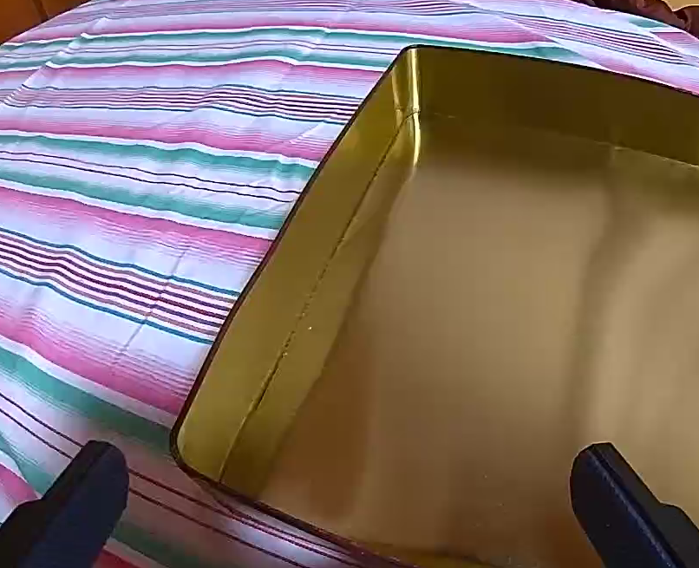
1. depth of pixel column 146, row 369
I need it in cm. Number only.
24.2
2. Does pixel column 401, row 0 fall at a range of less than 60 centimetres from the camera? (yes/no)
yes
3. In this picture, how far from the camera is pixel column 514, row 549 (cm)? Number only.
17.7
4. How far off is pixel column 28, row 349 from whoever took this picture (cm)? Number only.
25.2
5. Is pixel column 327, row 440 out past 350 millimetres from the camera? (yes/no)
no
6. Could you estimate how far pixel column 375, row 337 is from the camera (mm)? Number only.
239
